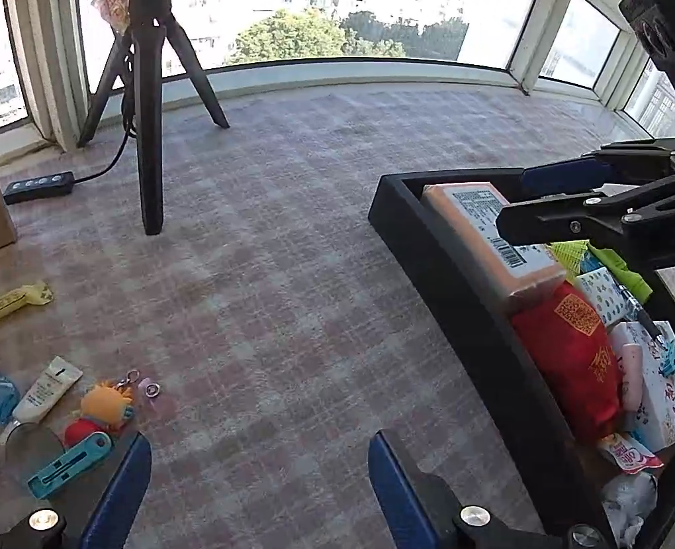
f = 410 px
Please report how much more distance separates the camera from the spot at pixel x=338, y=97 than from the worktop near x=269, y=304. In inches, please. Round it.
Answer: Roughly 9 in
Measure the straight-line distance from the red pouch near x=578, y=357 to the orange box near x=492, y=244. In inches, please. Round it.
Answer: Roughly 4 in
How far is the black container near x=459, y=304 from me, looking through this camera, in inches? Round it.
Answer: Roughly 11 in
What depth would a depth sensor at the camera report for the orange box near x=492, y=244, in inches? Round it.
Answer: Roughly 11 in
Report the depth value at the red pouch near x=578, y=357. In inches, please. Round it.
Answer: Roughly 10 in
What depth does the camera see the spot at pixel x=259, y=303 at, in inches? Round it.
Answer: Roughly 11 in
Does the spot at pixel x=110, y=408 or the spot at pixel x=352, y=8 sit farther from the camera?
Answer: The spot at pixel x=352, y=8
